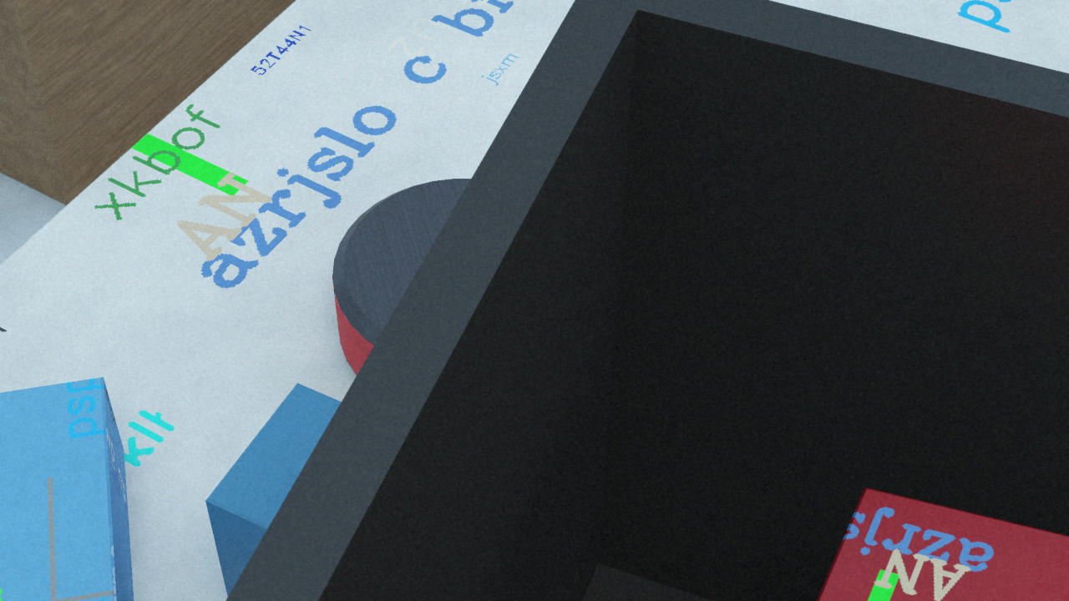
### Quick one: depth of the spot at pixel x=12, y=338? (in centimetres) Number only.
59

### Estimate depth: the spot at pixel x=486, y=477. (in centimetres) Number only.
36

### Not the pixel distance, the real one: how far is the spot at pixel x=486, y=477 from the spot at pixel x=182, y=26? (in centimetres) Number only.
160

### The spot at pixel x=182, y=26 and the spot at pixel x=908, y=61: which of them is farther from the lens?
spot at pixel x=182, y=26

### What's the as-the-crow-flies distance from the spot at pixel x=124, y=307 to the spot at pixel x=824, y=2? (in centimetres) Number only.
31

### The spot at pixel x=124, y=307 vs the spot at pixel x=824, y=2: is the first one nearer the camera? Yes or no?
Yes

